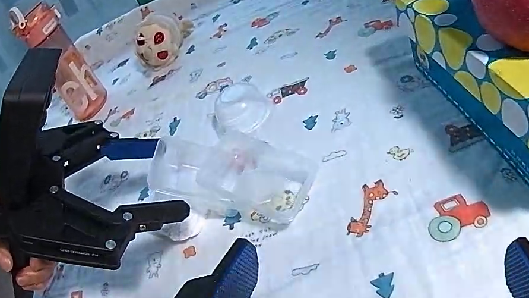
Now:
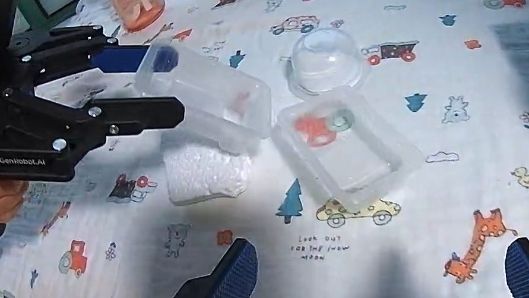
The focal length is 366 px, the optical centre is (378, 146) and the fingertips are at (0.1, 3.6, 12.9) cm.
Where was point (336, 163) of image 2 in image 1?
[259, 180]
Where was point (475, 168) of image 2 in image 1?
[359, 157]
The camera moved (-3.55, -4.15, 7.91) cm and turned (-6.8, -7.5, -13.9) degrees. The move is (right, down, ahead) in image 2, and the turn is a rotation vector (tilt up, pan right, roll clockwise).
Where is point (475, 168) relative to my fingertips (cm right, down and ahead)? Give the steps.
Same point in image 1: (359, 157)
Lens distortion: small
Corrected for the turn = (359, 157) rotated by (6.8, 7.5, 13.9) degrees = (410, 115)
Shift in x = 410 - 475 = -65 px
Pixels from centre = 410 - 378 = 32 px
Depth = (focal length * move right - pixels from centre * move ahead) / shift = (366 * (-3.55) - 32 * 7.91) / (-65) = (-1299.3 - 253.12) / (-65) = -1552.42 / (-65) = 23.9 cm
Right of the camera = (x - centre x) * depth / focal length = (475 - 378) * 23.9 / 366 = 6.3 cm
Down from the camera = (y - centre y) * depth / focal length = (168 - 146) * 23.9 / 366 = 1.4 cm
Offset = (right, down, depth) - fingertips = (6.3, 1.4, 23.9) - (0.1, 3.6, 12.9) = (6.2, -2.2, 11.0) cm
Between the fingers? no
